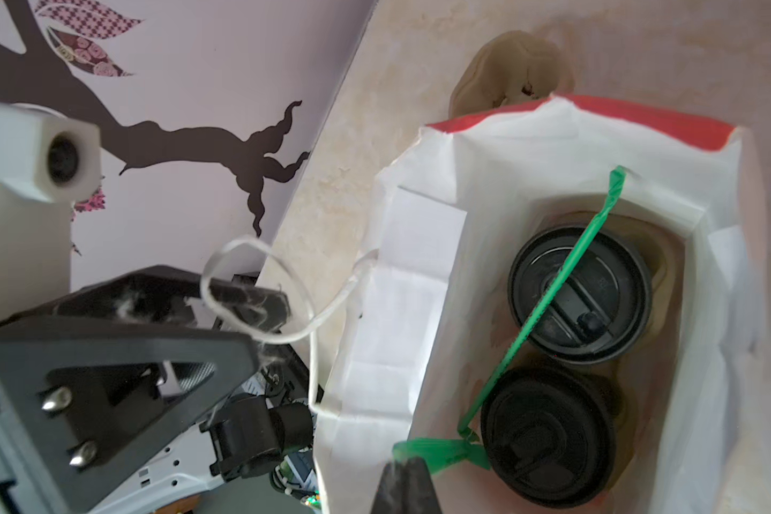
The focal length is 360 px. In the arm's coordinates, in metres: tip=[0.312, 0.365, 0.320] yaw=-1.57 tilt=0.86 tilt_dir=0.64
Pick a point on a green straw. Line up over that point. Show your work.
Green straw: pixel (575, 255)
Where the gripper would land: (553, 395)
Error right in the picture ≈ 0.027 m
Error up in the picture ≈ 0.077 m
Picture right, in the arm's axes = (cos(yaw), sin(yaw)) = (cos(-1.57), sin(-1.57)) = (0.001, -1.000)
Picture up, in the arm's axes = (-sin(yaw), cos(yaw)) = (1.000, 0.001)
Move = error right × picture right + error up × picture up = 0.027 × (0.001, -1.000) + 0.077 × (1.000, 0.001) = (0.077, -0.027) m
Target = tip + move = (0.312, 0.365) + (0.077, -0.027) = (0.389, 0.338) m
Length of the move = √(0.077² + (-0.027)²) = 0.082 m
Lined up before the move (within 0.02 m)? 0.082 ≥ 0.02, so no
